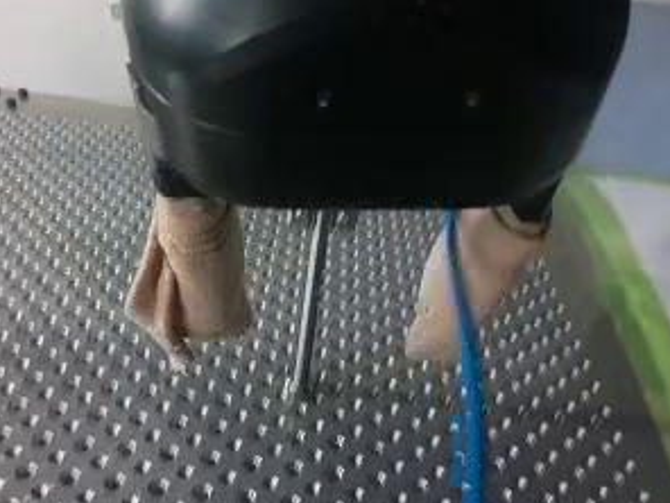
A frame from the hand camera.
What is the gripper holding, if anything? Nothing between its fingers
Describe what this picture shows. A black gripper with two fingers wrapped in tan material is above a grey surface covered in rows of small raised bumps, with a thin metal rod and a blue strand in view.
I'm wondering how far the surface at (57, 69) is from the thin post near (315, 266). 36.8 inches
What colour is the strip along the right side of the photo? The strip is bright green.
